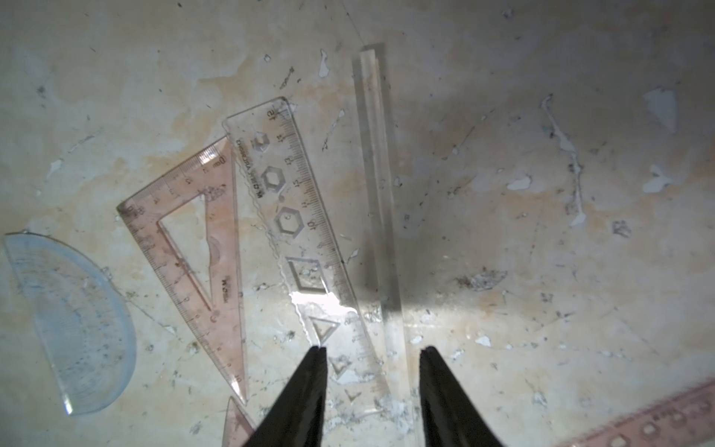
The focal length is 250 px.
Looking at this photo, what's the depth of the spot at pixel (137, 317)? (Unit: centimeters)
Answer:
13.9 centimetres.
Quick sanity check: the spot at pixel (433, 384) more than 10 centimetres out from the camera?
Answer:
No.
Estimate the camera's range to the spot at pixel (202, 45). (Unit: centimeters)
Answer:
11.2 centimetres.
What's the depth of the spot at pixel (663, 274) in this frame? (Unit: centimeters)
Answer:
11.9 centimetres.
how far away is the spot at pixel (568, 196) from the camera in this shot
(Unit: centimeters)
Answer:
11.5 centimetres.
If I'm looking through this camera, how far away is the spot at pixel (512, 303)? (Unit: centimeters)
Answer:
12.5 centimetres.
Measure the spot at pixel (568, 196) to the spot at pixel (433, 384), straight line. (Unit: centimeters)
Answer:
10.0 centimetres.
